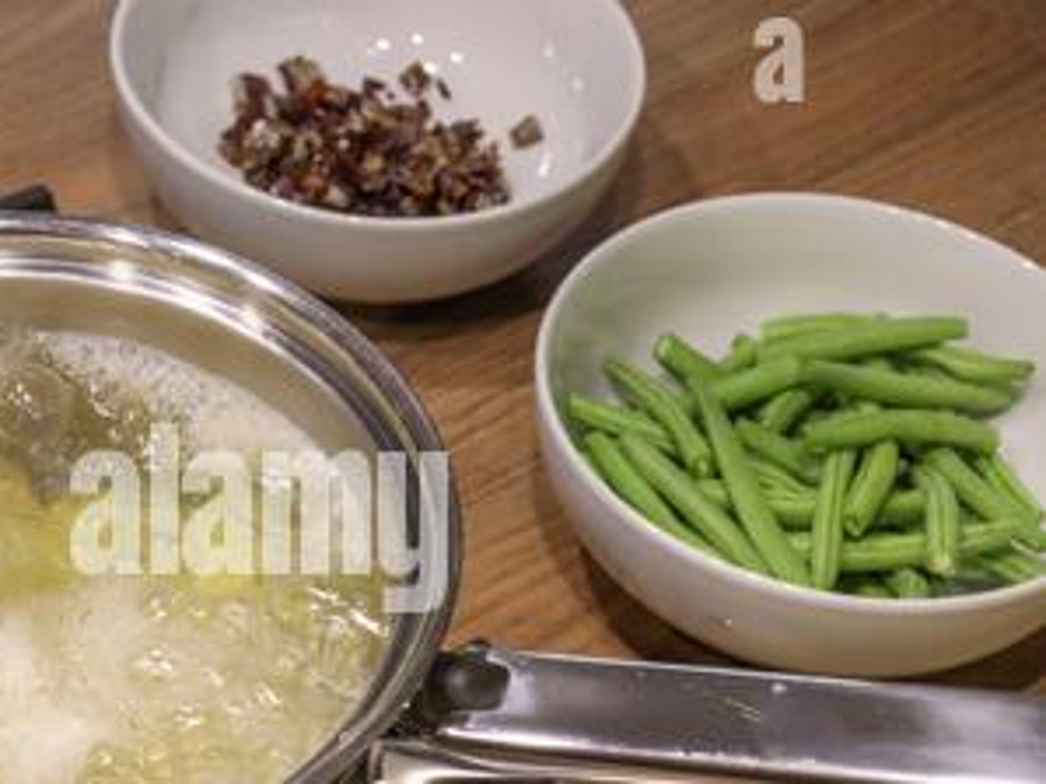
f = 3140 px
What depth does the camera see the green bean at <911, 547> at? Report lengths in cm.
72.2cm.

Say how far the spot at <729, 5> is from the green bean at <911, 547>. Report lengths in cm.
23.8cm.

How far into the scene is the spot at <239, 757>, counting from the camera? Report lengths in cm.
60.0cm.

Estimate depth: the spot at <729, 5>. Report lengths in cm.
90.1cm.

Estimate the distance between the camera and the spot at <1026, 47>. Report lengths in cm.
89.5cm.

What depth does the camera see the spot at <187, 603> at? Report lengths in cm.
62.2cm.

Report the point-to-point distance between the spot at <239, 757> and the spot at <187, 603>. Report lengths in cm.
3.8cm.

